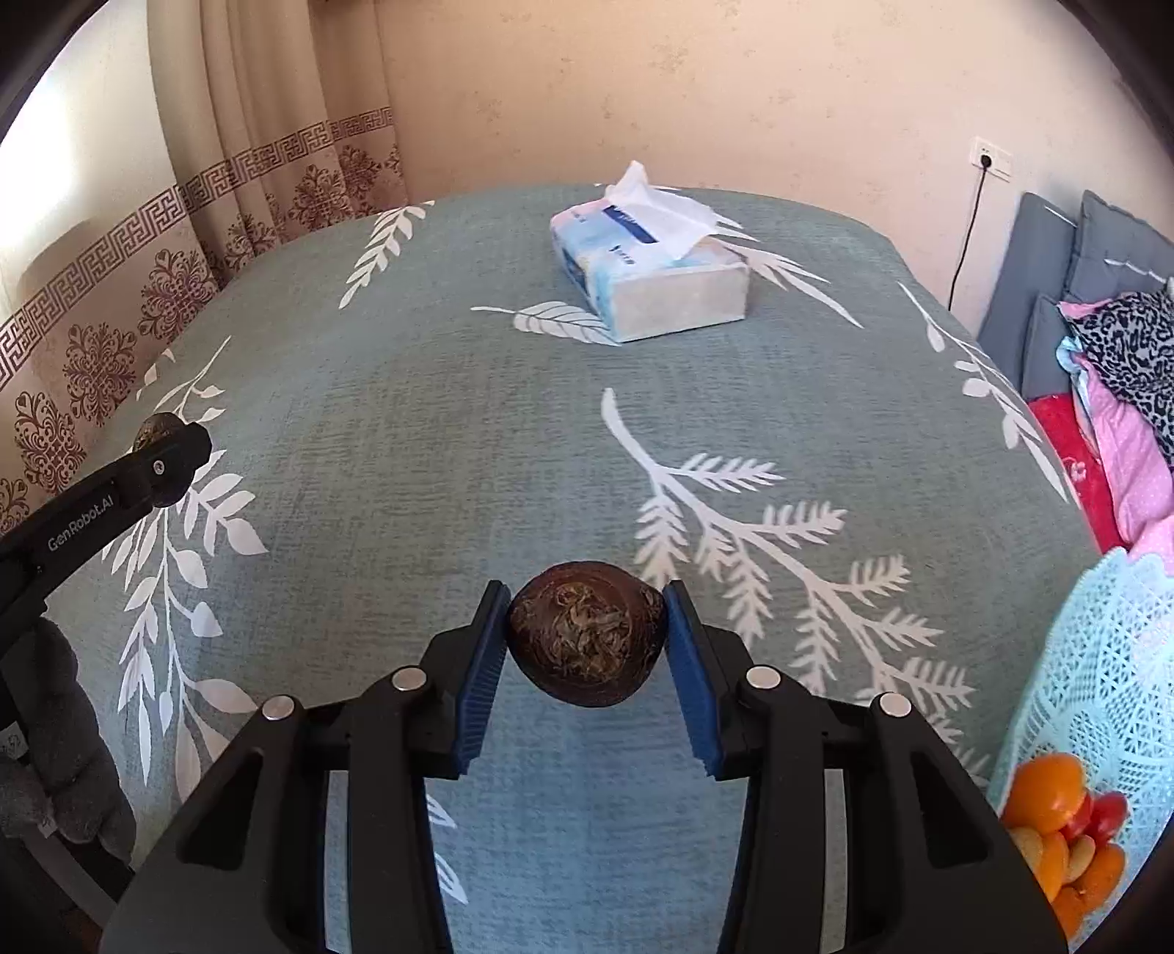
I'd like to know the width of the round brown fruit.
3.8cm
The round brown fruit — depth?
9.7cm
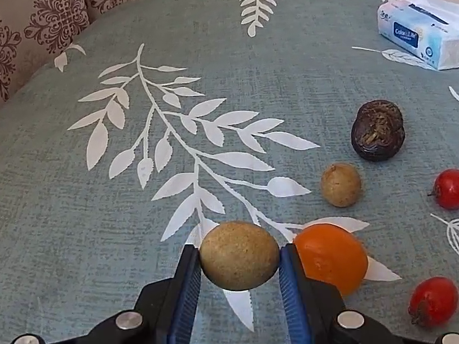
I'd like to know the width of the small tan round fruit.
2.7cm
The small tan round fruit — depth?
11.3cm
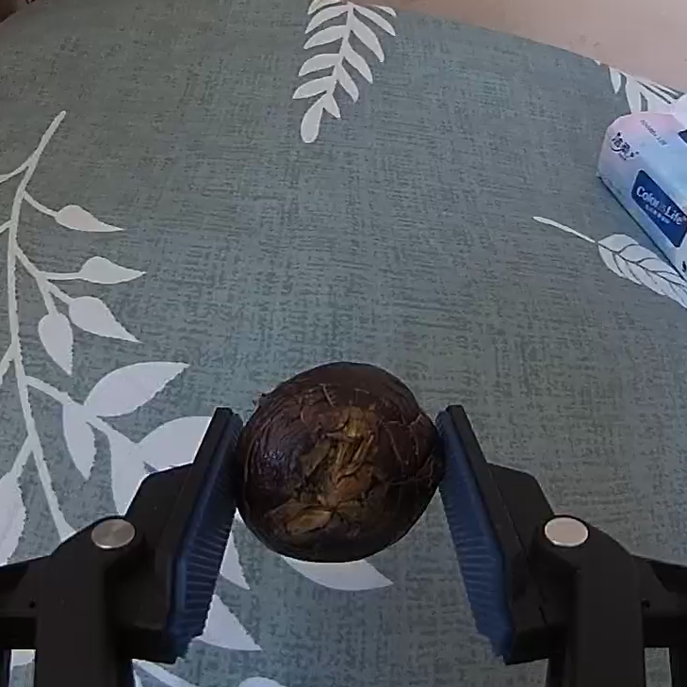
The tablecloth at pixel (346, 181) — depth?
29.0cm
